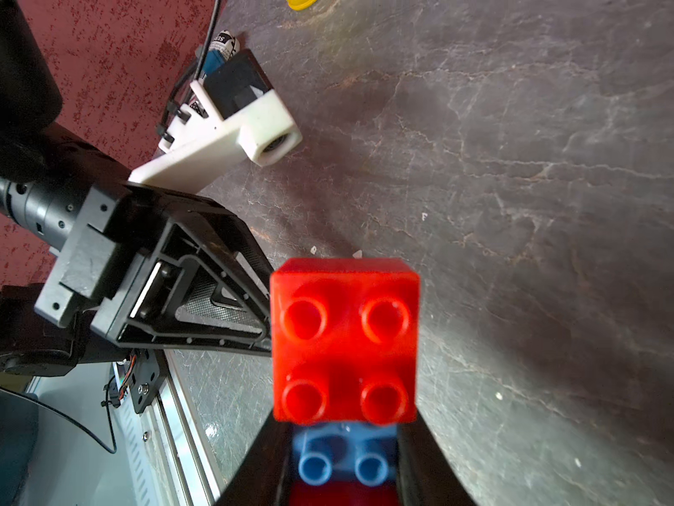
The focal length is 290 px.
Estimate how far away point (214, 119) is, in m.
0.148
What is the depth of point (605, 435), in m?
0.134
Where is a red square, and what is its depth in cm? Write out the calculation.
Location: (343, 302)
Edge pixels: (272, 341), (417, 341)
Size in the image = 417 - 272 = 145 px
True size ≈ 3.1 cm
Depth = focal length × true size / size in the image = 290 × 3.1 / 145 = 6.2 cm
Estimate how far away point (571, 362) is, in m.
0.146
